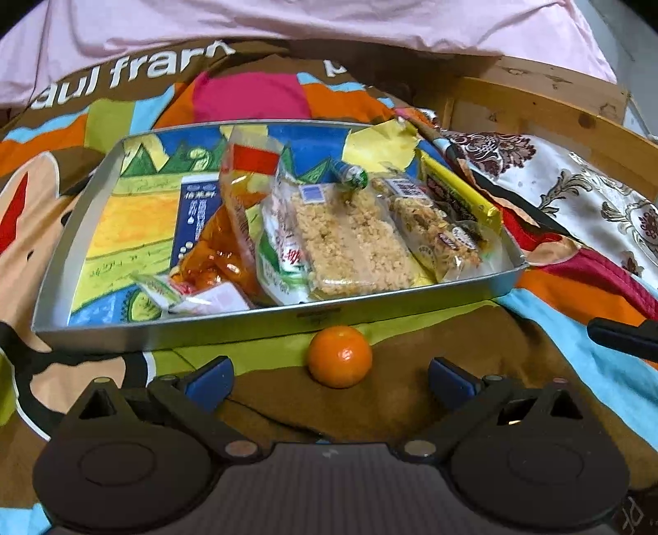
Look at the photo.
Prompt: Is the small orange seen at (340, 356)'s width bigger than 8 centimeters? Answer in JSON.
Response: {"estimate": false}

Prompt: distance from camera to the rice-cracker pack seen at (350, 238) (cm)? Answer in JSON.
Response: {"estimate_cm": 20}

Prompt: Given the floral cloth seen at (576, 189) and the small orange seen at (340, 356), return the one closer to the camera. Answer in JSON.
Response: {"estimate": "small orange"}

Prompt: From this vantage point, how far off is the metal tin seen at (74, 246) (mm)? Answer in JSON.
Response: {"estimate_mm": 175}

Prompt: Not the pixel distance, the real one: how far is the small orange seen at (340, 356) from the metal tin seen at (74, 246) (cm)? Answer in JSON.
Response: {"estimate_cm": 22}

